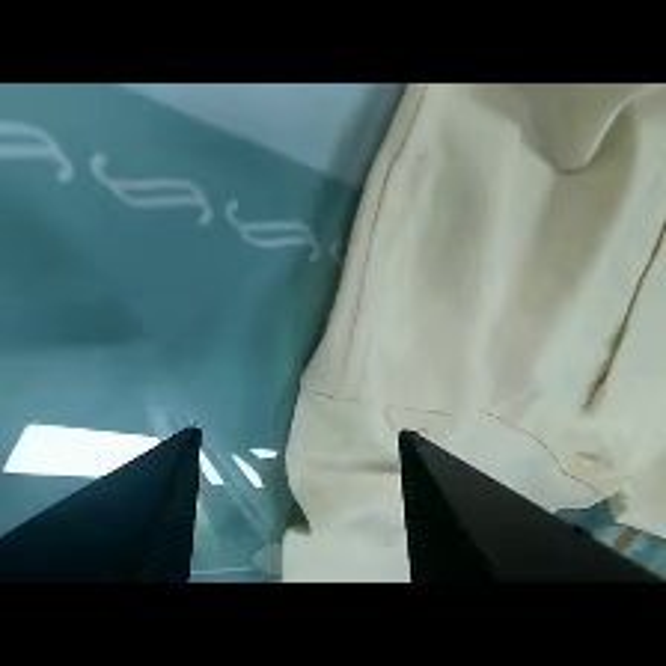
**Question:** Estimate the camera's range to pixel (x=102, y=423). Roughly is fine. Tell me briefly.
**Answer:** Around 0.18 m.

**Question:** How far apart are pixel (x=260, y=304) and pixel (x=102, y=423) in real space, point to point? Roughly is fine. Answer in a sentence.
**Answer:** That's roughly 0.05 m.

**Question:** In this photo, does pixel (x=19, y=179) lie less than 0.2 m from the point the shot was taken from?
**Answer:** Yes

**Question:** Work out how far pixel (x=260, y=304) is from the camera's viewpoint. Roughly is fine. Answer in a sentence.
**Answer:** I'd say 0.19 m.

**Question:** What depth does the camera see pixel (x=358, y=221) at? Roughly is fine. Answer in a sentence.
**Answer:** It's 0.20 m away.

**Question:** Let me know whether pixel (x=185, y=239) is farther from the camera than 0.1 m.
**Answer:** Yes

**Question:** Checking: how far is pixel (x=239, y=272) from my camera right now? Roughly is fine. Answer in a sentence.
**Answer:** I'd say 0.18 m.

